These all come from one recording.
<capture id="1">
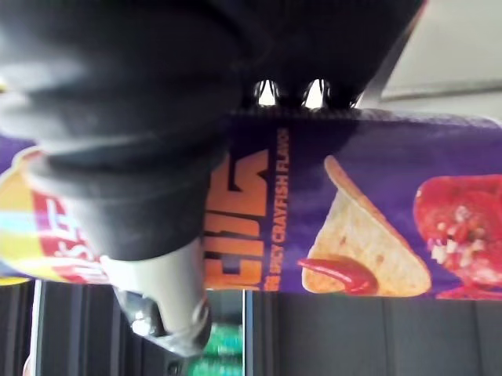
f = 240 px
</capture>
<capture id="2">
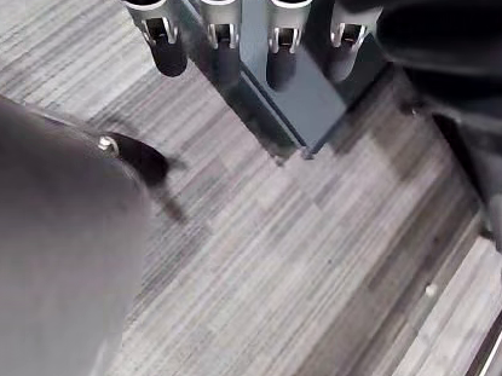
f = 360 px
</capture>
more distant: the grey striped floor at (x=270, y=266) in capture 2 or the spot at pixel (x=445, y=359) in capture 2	the spot at pixel (x=445, y=359) in capture 2
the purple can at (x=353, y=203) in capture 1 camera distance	0.08 metres
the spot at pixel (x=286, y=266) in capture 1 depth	0.08 metres
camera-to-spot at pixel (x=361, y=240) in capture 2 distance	0.75 metres
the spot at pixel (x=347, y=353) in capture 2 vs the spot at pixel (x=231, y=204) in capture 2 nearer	the spot at pixel (x=231, y=204) in capture 2
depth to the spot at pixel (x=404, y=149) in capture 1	0.08 metres
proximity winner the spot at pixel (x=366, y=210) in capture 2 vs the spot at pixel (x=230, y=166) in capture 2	the spot at pixel (x=230, y=166) in capture 2
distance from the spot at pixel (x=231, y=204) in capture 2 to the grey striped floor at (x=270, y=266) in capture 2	0.14 metres
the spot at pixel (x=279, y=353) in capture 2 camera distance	0.69 metres
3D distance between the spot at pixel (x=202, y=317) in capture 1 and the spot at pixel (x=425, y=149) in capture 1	0.09 metres
